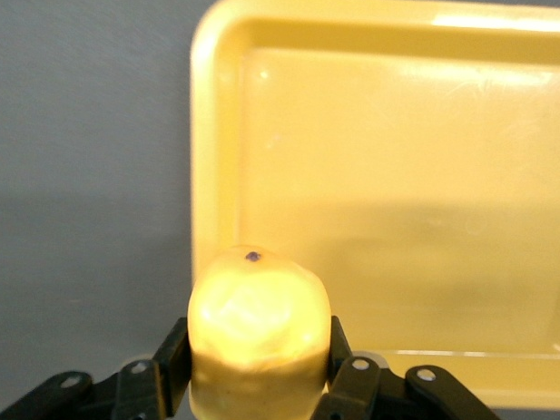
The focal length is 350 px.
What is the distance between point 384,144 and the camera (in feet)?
0.78

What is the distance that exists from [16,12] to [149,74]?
86mm

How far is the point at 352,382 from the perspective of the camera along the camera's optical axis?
0.343 ft

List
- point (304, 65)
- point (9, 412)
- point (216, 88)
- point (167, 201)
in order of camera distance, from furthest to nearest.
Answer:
point (167, 201) → point (304, 65) → point (216, 88) → point (9, 412)

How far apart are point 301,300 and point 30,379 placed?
0.27m

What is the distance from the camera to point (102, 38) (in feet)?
0.74

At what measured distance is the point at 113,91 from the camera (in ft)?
0.76

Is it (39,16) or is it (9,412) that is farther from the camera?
(39,16)

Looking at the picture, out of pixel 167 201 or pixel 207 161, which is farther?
pixel 167 201

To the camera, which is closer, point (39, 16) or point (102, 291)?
point (39, 16)

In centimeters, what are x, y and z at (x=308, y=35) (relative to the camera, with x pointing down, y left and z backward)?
(-10.6, -1.7, -21.4)

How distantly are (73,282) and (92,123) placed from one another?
0.387 feet

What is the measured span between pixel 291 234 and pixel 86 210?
14.6 centimetres

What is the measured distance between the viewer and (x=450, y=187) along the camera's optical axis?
244 millimetres

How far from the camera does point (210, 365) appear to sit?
0.441 feet

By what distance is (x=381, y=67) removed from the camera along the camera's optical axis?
22.8cm

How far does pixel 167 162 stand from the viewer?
24.1 centimetres

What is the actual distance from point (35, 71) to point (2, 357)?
0.22m

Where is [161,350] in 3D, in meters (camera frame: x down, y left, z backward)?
(0.052, 0.044, -0.128)

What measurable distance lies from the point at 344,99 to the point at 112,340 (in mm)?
249

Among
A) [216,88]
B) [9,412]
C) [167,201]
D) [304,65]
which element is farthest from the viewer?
[167,201]

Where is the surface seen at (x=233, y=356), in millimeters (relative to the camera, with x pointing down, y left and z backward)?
(55, 17, -130)

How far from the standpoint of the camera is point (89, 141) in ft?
0.78
